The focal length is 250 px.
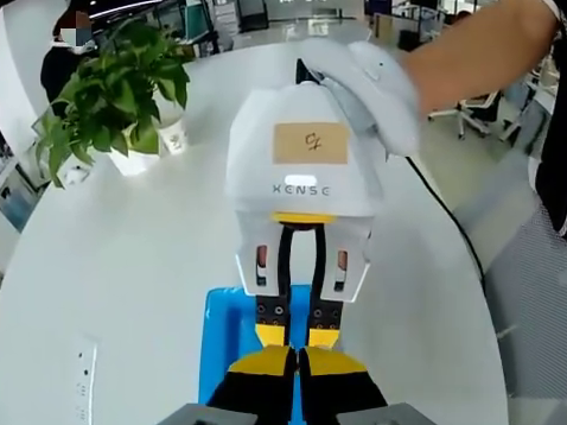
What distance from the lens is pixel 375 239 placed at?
33.5 cm

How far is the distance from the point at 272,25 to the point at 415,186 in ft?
18.432

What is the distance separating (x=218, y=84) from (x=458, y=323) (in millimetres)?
998

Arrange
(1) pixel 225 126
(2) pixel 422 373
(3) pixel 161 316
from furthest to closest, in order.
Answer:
(1) pixel 225 126 → (3) pixel 161 316 → (2) pixel 422 373

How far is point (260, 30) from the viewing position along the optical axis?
4.348 meters

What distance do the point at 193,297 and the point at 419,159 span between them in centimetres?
46.6

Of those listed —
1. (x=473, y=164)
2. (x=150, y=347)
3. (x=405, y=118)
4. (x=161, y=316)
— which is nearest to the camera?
(x=405, y=118)

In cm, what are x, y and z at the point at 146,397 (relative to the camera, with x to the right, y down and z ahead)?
(-17.9, 22.6, 21.7)

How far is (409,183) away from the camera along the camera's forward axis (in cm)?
40.0

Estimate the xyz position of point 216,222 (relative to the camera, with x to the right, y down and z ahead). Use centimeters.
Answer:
(-10.7, 1.5, 39.1)

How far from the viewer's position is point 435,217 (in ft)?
1.132

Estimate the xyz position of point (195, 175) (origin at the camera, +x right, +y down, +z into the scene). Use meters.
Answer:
(-0.178, -0.077, 0.483)

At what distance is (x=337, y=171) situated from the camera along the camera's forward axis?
81 millimetres

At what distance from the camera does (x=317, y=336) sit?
153mm

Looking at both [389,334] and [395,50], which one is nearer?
[389,334]

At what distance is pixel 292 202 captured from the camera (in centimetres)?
8.5

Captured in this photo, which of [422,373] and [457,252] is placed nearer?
[422,373]

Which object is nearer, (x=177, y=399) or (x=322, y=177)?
(x=322, y=177)

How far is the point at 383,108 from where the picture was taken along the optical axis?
0.078 meters

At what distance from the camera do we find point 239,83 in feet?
2.696

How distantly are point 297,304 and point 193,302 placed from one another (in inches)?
5.58

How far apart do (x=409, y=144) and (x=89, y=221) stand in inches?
24.11

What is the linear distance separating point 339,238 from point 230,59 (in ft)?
4.380
